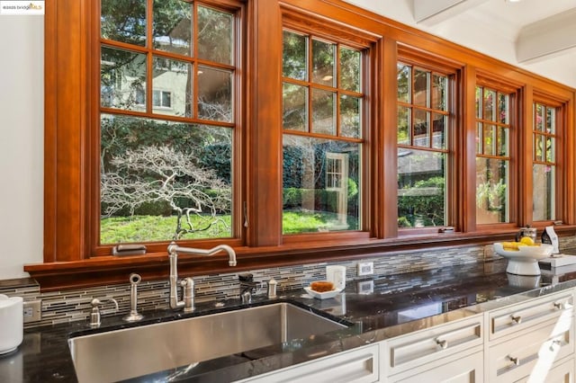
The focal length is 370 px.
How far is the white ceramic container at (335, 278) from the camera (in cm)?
187.9
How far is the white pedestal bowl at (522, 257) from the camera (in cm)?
229.1
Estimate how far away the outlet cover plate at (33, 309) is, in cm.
130.7
